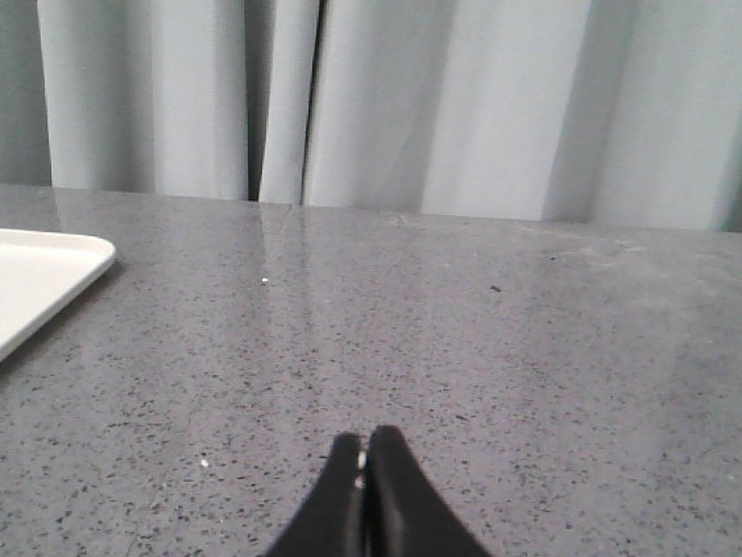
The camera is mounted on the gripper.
how much distance between gripper fingers and the cream rectangular plate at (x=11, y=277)
(A) 7 in
(B) 15 in
(C) 30 in
(D) 61 in

B

